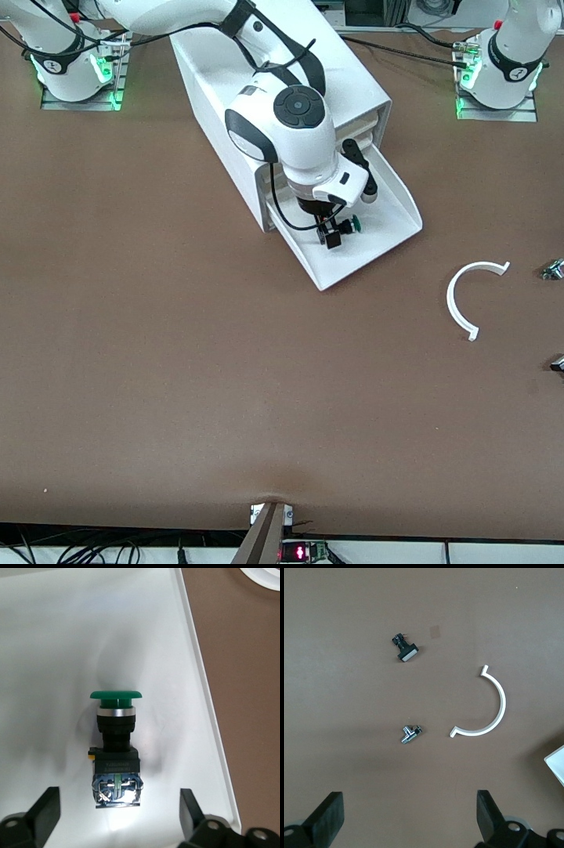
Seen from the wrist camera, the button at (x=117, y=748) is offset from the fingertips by 0.5 centimetres left.
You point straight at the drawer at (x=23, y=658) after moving 8.9 centimetres left and 10.2 centimetres up.
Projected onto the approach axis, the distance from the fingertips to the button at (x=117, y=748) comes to 3.4 centimetres.
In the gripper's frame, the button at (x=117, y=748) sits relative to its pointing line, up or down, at 2.6 centimetres up.
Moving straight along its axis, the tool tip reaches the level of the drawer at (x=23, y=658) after 5.2 centimetres.
